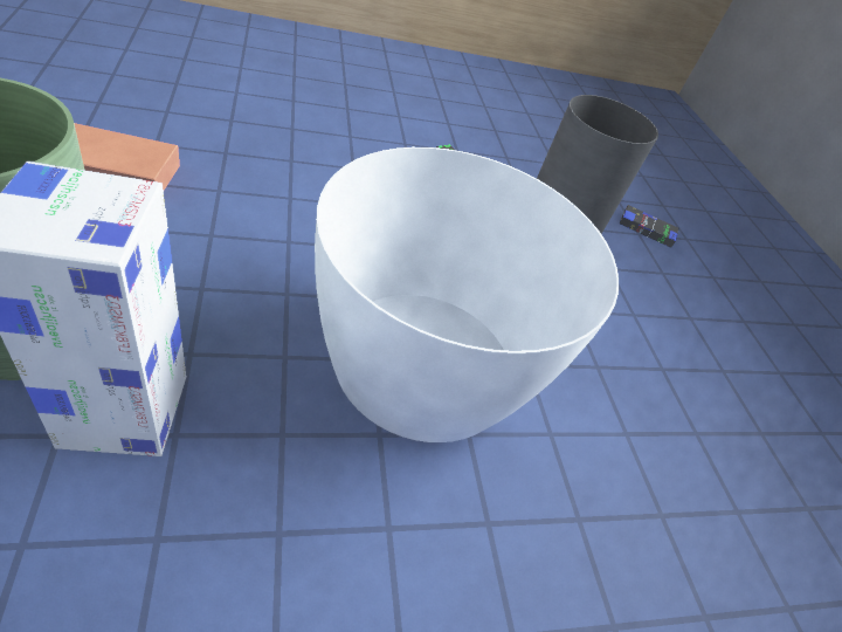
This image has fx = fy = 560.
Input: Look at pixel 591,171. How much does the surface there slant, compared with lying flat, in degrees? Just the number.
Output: 90
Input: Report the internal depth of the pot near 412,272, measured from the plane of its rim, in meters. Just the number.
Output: 0.114
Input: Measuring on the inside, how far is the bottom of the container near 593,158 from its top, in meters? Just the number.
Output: 0.110
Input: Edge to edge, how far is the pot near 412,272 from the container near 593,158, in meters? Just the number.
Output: 0.109
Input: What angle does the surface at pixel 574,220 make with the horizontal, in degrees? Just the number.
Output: 88
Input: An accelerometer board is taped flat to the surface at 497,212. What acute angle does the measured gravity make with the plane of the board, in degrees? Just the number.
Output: 7
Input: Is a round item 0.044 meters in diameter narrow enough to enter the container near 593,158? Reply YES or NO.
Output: YES
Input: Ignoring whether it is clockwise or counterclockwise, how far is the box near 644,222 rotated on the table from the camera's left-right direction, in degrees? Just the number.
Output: 26
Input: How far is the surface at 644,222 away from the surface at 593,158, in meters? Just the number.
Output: 0.154
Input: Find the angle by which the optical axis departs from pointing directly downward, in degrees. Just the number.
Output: 45
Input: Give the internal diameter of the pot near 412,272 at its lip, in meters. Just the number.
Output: 0.168
